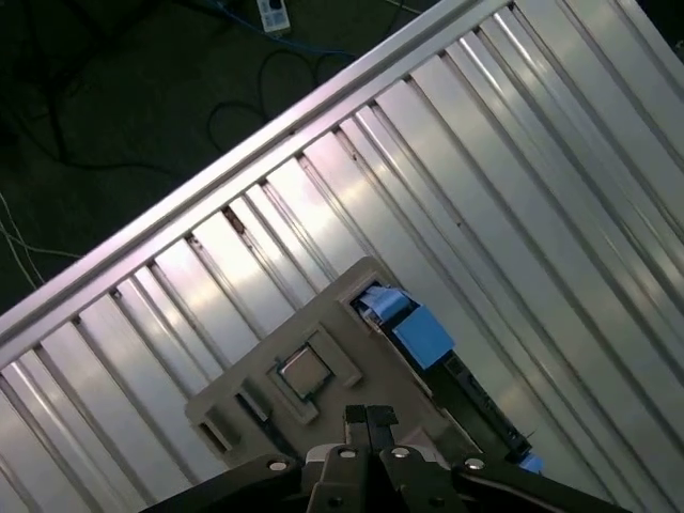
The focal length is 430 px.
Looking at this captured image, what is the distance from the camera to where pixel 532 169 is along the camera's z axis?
38.3 centimetres

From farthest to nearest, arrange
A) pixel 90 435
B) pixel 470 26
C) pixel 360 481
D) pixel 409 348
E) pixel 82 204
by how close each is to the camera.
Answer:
pixel 82 204, pixel 470 26, pixel 90 435, pixel 409 348, pixel 360 481

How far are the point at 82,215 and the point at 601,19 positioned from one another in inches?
49.40

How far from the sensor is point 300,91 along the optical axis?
122.1 cm

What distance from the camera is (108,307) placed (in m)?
0.363

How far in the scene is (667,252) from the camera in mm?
384

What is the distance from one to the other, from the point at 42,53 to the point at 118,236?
3.911 ft

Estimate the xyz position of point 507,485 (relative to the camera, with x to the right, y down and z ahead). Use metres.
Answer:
(0.040, 0.054, 0.100)

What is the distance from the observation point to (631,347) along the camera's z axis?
379mm

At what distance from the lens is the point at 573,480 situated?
37.3cm

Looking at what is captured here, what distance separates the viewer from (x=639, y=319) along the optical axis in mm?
382

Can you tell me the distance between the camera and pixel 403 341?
0.211m

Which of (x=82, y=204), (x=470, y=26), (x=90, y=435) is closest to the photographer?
(x=90, y=435)

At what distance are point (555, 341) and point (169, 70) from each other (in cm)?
123.2

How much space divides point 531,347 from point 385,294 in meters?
0.221

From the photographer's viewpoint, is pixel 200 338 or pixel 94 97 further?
pixel 94 97

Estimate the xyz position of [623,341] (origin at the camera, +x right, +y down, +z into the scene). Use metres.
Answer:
(0.257, 0.072, 0.379)

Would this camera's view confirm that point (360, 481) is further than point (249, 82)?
No

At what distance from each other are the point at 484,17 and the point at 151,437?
476mm

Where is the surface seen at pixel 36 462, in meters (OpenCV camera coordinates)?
(-0.257, 0.171, 0.356)

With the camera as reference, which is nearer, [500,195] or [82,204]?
[500,195]

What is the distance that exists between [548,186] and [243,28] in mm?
1131

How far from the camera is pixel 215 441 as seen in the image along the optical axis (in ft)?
1.096
